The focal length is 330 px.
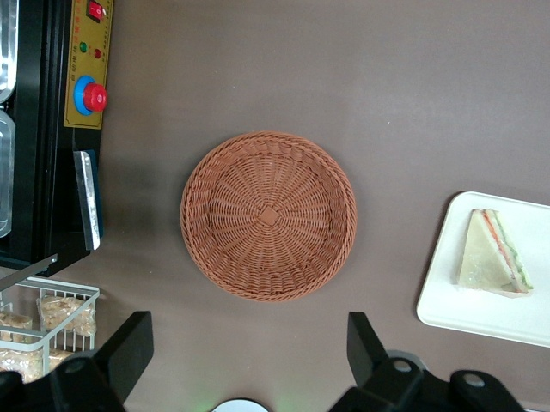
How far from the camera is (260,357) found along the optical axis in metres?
0.680

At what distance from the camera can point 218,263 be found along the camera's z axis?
1.972 feet

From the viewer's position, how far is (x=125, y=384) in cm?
12.1

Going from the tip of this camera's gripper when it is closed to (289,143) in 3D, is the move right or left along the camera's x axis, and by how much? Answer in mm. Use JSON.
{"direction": "right", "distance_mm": 31}

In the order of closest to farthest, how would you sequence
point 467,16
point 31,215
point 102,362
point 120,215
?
point 102,362, point 31,215, point 467,16, point 120,215

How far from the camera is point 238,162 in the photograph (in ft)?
1.886

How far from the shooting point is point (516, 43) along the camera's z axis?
526 millimetres

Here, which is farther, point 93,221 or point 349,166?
point 349,166

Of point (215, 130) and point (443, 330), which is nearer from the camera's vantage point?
point (215, 130)

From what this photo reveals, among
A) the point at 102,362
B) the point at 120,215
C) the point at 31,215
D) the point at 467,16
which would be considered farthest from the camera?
the point at 120,215

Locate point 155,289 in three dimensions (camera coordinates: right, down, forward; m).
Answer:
(-0.239, 0.156, 0.654)

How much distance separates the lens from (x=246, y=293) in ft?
1.930

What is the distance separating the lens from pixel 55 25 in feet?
1.423

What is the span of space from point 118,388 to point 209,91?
1.715 ft

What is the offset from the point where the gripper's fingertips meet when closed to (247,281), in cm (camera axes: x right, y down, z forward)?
(-4.3, 7.6, 44.4)

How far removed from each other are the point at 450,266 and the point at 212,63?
555 mm

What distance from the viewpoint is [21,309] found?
67.0cm

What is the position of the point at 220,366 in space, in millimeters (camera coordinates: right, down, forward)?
(-118, 325, 689)

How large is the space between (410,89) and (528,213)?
1.005 feet

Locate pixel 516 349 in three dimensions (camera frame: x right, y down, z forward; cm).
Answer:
(46.9, 27.3, 64.9)

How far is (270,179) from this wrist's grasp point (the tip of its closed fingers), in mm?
428

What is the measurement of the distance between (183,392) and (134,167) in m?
0.483

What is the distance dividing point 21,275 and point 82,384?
17.50 inches

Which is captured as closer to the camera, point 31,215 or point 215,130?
point 31,215

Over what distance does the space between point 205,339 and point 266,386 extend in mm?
165

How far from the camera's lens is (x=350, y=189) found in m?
0.536

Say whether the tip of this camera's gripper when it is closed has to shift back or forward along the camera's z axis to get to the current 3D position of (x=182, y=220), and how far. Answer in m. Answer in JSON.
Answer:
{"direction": "forward", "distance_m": 0.399}
